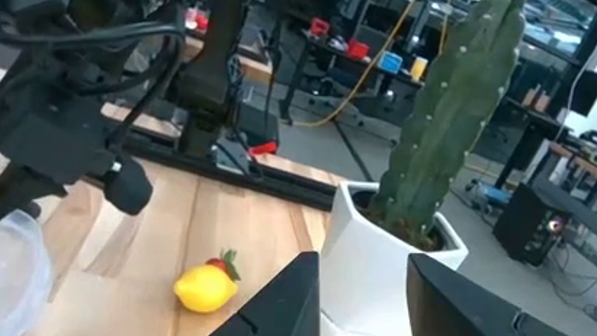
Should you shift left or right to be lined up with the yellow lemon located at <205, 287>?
The side of the gripper that the yellow lemon located at <205, 287> is on is the left.
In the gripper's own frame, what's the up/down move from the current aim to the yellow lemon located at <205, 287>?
In the eye-in-hand camera, the up/down gap between the gripper's aim and the yellow lemon located at <205, 287> is 17.6 cm down.
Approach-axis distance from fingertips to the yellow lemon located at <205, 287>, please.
Counting only the direction the gripper points, the yellow lemon located at <205, 287> is ahead of the jaw tips by 27.6 cm.
